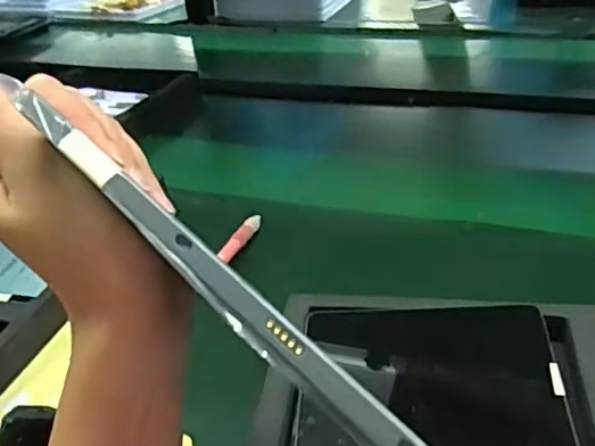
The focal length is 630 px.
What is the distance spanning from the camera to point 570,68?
43.83 inches

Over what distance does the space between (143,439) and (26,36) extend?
140.7 centimetres

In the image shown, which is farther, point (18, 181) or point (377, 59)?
point (377, 59)

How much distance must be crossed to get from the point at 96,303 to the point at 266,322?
0.09 metres

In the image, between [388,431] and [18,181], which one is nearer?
[388,431]

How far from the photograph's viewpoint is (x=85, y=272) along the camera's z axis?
8.54 inches

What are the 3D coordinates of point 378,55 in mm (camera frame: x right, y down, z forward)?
(173, -359, 1348)

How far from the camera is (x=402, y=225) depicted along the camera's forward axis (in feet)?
1.98

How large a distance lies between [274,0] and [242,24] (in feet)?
0.32

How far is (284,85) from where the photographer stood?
4.528ft

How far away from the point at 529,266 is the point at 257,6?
3.351 ft

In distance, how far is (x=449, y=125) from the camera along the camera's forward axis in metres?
1.26

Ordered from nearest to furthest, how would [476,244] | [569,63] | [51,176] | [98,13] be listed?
[51,176]
[476,244]
[569,63]
[98,13]

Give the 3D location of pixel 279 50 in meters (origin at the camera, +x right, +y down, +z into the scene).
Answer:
(-0.038, -0.366, 1.345)

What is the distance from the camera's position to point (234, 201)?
68.2 centimetres

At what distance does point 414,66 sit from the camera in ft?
4.31

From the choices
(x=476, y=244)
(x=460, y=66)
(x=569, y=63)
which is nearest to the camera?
(x=476, y=244)

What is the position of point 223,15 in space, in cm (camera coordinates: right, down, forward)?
(-16.3, -45.9, 140.4)

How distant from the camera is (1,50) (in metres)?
1.41

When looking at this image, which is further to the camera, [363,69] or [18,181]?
[363,69]

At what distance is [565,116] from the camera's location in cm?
114.6

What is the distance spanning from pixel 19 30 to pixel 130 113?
2.366 ft

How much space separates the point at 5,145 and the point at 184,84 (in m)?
0.75
